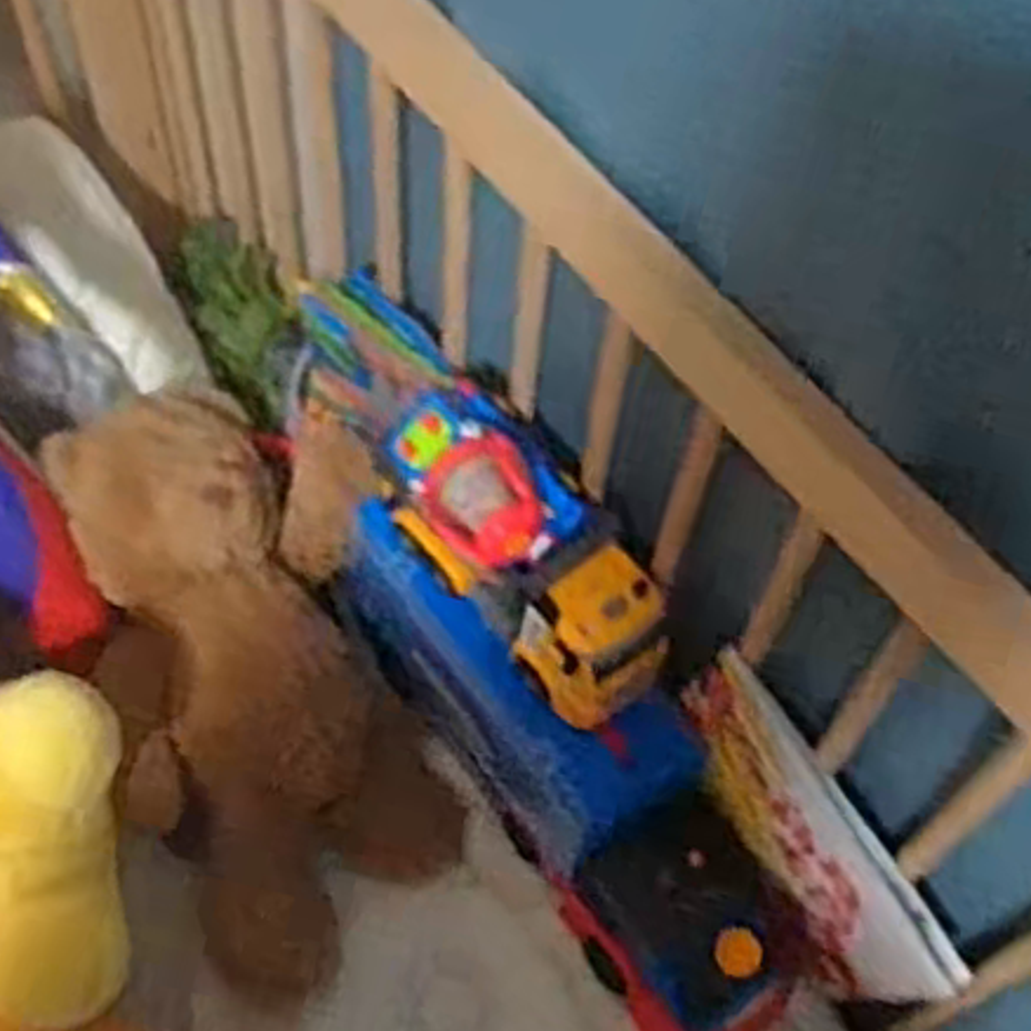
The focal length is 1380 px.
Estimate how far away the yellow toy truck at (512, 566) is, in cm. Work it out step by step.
Endpoints: (407, 403), (648, 689)
Real span: about 21.8 cm
Apparent span = sqrt((648 - 407)^2 + (689 - 403)^2) = 374 px
Distance = focal length * real span / apparent span = 1380 * 21.8 / 374 = 80.4 cm
